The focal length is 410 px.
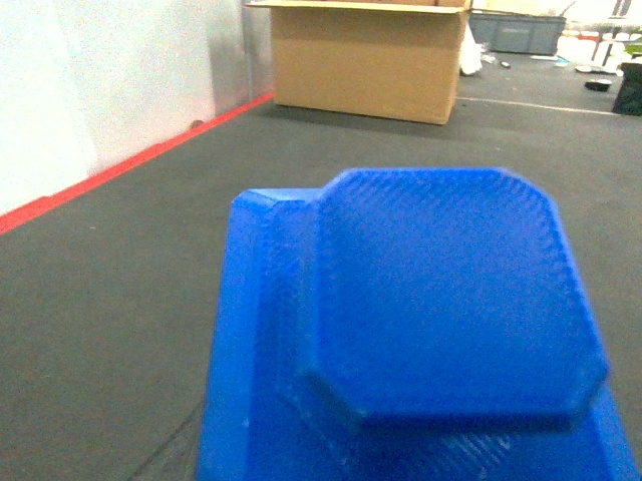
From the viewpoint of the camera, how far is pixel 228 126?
92.8cm

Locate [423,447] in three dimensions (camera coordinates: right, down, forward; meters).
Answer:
(0.015, 0.032, 0.065)

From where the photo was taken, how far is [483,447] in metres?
0.07

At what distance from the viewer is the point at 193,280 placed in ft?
1.44

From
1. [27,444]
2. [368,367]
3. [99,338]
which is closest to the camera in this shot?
[368,367]

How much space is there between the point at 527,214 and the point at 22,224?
632 millimetres

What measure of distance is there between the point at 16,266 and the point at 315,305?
52.3 centimetres

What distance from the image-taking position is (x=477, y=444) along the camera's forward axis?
6.7cm

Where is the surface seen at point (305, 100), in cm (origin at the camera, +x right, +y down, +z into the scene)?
(-6.5, -39.7, 106.7)

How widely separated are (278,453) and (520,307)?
0.153ft

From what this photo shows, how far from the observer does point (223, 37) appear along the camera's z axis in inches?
38.33

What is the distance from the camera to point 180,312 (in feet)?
1.29

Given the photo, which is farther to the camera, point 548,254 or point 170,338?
point 170,338

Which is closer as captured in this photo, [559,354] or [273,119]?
[559,354]

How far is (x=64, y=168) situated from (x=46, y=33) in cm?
19.2

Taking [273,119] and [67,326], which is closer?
[67,326]

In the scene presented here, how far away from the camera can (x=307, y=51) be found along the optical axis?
1.00 m

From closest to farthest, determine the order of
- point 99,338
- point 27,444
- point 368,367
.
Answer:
point 368,367 → point 27,444 → point 99,338

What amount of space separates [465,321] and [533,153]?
90.7cm

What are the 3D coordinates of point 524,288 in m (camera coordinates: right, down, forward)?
(0.032, 0.006, 0.066)

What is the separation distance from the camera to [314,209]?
0.07m

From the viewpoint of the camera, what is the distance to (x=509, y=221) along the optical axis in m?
0.07
